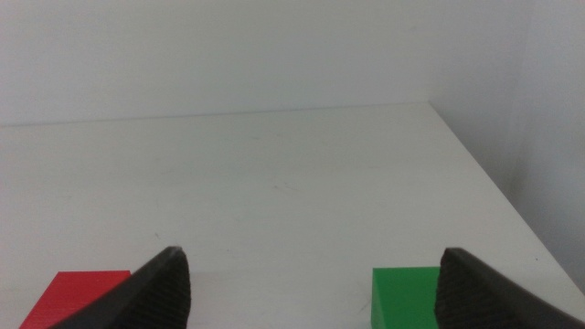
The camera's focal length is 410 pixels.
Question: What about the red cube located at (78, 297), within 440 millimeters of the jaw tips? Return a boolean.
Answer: True

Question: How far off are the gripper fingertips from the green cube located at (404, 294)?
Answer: 14.9 centimeters.

